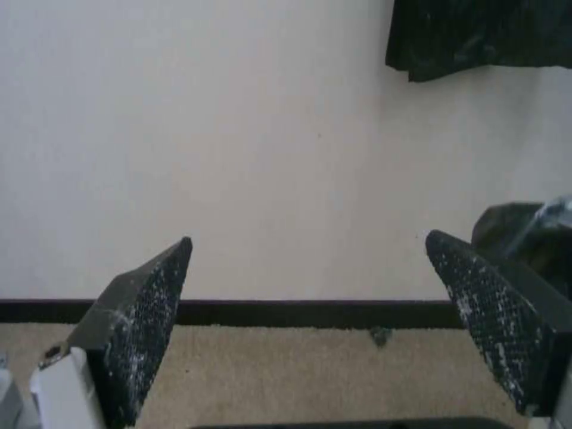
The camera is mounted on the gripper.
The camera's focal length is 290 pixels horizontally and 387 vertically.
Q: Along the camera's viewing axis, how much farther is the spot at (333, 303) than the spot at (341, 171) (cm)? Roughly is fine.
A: 10
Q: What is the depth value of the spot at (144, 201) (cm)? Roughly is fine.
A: 60
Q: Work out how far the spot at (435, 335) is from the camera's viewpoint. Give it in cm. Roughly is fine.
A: 63
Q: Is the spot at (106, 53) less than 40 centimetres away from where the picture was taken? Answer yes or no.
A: No
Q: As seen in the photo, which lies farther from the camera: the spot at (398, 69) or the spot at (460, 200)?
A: spot at (460, 200)
